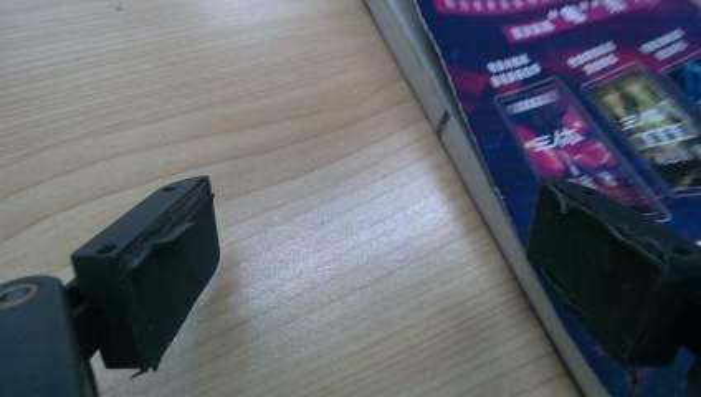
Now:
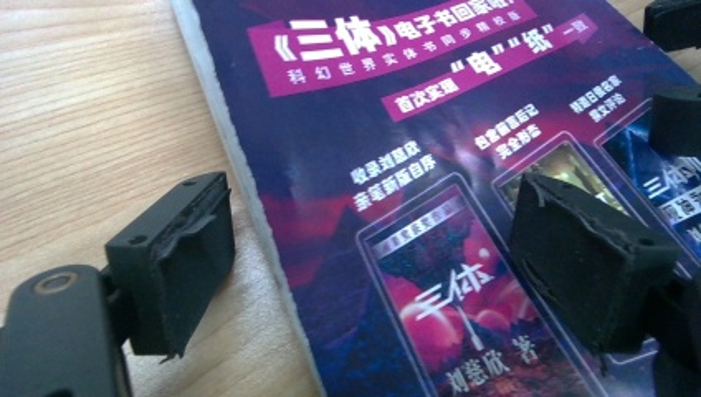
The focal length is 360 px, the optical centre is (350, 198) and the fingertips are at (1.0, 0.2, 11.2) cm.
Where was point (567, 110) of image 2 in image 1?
[640, 48]
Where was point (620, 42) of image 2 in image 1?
[681, 9]
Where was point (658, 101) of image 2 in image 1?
out of view
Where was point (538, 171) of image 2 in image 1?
[614, 83]
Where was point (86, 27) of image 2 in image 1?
out of view
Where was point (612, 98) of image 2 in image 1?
[678, 43]
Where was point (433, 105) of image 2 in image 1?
[537, 37]
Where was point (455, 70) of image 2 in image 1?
[552, 16]
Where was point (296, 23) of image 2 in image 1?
out of view
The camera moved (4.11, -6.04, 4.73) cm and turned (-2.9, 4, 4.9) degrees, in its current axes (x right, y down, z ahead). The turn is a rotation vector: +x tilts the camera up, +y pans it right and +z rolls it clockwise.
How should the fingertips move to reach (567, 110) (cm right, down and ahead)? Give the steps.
Same point in image 1: (640, 48)
Lens distortion: small
Without the rotation = (640, 48) rotated by (2.9, -4, -4.9) degrees = (593, 12)
Disparity in y = 12 − 110 = -98 px
Pixels from centre = 12 − 198 = -186 px
Depth = (focal length × move down − pixels from centre × move ahead) / disparity = (360 × (-6.04) − (-186) × 4.73) / (-98) = (-2174.4 − (-879.78)) / (-98) = -1294.62 / (-98) = 13.2 cm
Right of the camera = (x − centre x) × depth / focal length = (567 − 350) × 13.2 / 360 = 8.0 cm
Down from the camera = (y − centre y) × depth / focal length = (110 − 198) × 13.2 / 360 = -3.2 cm
From the fingertips = (right, down, depth) − fingertips = (8.0, -3.2, 13.2) − (1.0, 0.2, 11.2) = (7.0, -3.4, 2.0) cm
Between the fingers? no
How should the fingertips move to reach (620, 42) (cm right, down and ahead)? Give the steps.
Same point in image 1: (681, 9)
Lens distortion: small
Without the rotation = (681, 9) rotated by (2.9, -4, -4.9) degrees = (629, -29)
Disparity in y = -29 − 42 = -71 px
Pixels from centre = -29 − 198 = -227 px
Depth = (focal length × move down − pixels from centre × move ahead) / disparity = (360 × (-6.04) − (-227) × 4.73) / (-71) = (-2174.4 − (-1073.71)) / (-71) = -1100.69 / (-71) = 15.5 cm
Right of the camera ≈ 11.8 cm
Down from the camera ≈ -6.8 cm
From the fingertips = (right, down, depth) − fingertips = (11.8, -6.8, 15.5) − (1.0, 0.2, 11.2) = (10.8, -7.0, 4.3) cm
Between the fingers? no
